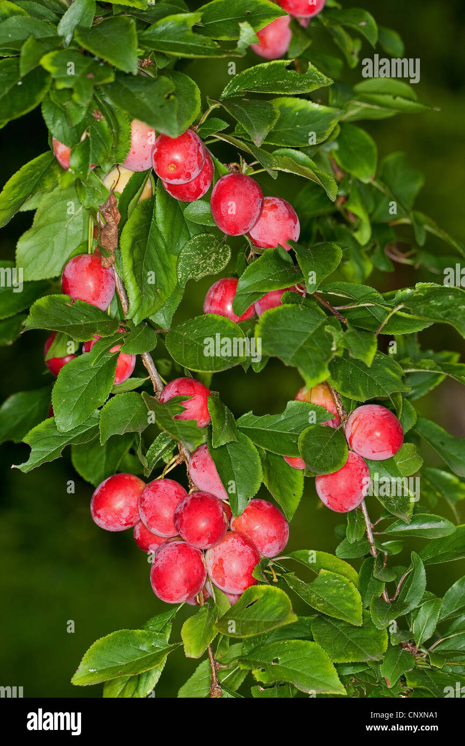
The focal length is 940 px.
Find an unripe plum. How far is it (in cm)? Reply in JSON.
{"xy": [344, 485], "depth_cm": 49.7}
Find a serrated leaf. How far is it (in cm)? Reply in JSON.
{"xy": [55, 440], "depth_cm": 50.1}
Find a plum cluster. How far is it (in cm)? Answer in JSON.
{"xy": [191, 530], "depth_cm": 47.8}
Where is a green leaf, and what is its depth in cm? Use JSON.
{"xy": [146, 263], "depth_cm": 49.0}
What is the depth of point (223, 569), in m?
0.492
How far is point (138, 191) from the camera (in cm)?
50.5
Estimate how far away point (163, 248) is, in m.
0.500
